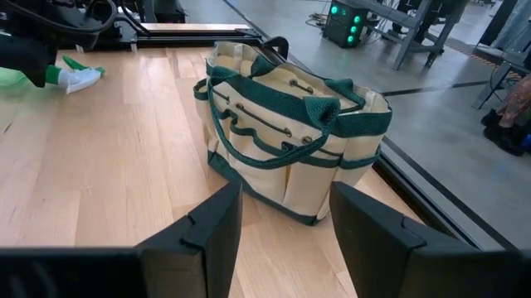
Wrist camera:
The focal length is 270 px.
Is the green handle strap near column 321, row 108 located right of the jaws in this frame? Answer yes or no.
yes

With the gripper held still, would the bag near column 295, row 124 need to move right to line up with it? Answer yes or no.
no

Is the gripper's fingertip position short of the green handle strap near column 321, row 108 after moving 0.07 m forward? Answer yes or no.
yes

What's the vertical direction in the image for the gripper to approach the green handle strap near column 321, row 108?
up

